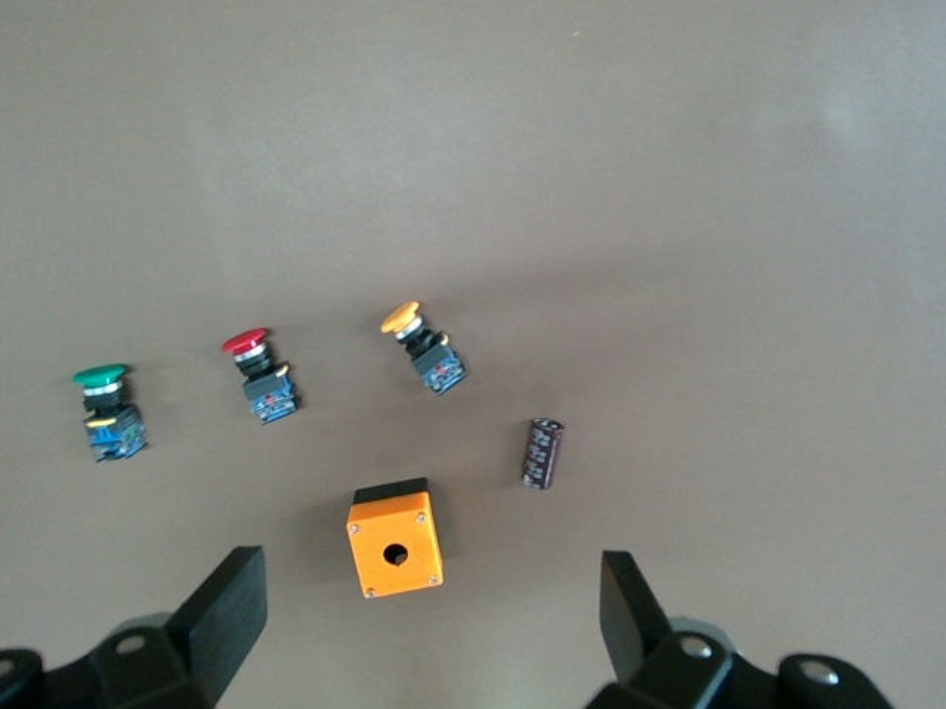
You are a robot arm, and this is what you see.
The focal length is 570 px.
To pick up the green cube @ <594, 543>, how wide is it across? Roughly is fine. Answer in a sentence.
I don't see a green cube.
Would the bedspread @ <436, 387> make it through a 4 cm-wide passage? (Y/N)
I can't tell, because I don't see any bedspread.
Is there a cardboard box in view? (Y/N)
N
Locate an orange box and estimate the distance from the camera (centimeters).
<393, 535>, 50 cm
